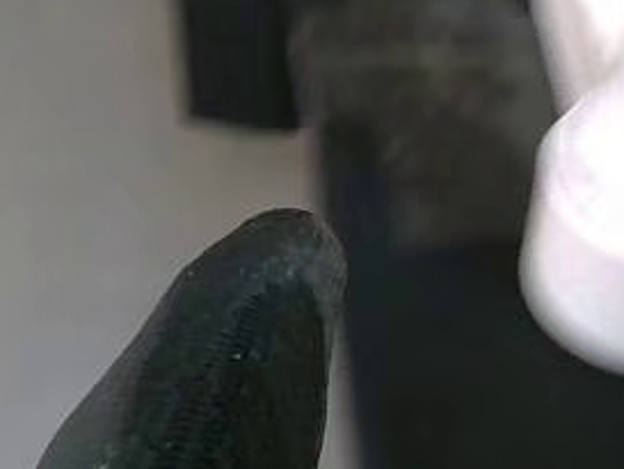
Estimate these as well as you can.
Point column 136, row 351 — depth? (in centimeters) 7.7 cm
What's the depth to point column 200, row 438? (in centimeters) 6.8 cm
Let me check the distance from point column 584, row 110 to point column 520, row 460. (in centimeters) 7.7 cm
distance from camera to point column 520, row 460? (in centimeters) 19.4 cm
